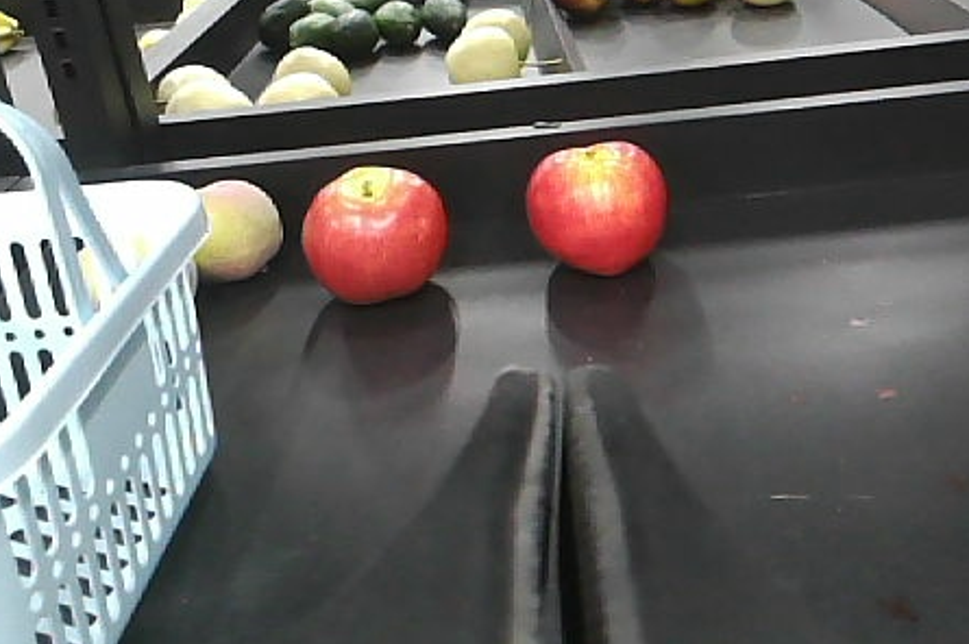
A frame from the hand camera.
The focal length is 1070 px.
<question>Is the basket at (42, 418) on the gripper's right or left side?</question>
<answer>left</answer>
<question>What's the z-distance of the basket at (42, 418) from the camera?</question>
<answer>382 mm</answer>
